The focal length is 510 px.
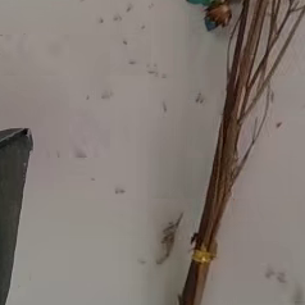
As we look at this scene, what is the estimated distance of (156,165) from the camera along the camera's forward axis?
20.7 cm

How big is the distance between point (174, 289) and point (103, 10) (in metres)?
0.120

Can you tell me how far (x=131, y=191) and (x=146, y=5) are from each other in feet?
0.279

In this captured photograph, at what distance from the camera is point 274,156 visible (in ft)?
0.701

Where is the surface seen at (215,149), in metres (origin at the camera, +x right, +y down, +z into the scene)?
(0.026, -0.002, 0.211)

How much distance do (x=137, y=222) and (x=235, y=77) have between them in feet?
0.224

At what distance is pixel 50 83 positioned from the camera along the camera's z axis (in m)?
0.210

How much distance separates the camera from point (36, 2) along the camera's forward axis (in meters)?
0.219

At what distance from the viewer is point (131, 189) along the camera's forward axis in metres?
0.204

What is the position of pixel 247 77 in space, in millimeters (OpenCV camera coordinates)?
(39, -31, 206)

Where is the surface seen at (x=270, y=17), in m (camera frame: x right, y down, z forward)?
(0.051, -0.058, 0.213)

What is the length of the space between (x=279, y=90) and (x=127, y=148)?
72 mm

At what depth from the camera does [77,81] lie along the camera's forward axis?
0.212m

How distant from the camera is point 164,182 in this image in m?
0.206

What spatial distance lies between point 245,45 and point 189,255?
8.7 cm

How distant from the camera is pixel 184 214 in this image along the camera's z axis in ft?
0.668

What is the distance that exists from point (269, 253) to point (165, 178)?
0.049m

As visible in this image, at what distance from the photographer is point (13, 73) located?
0.685 feet
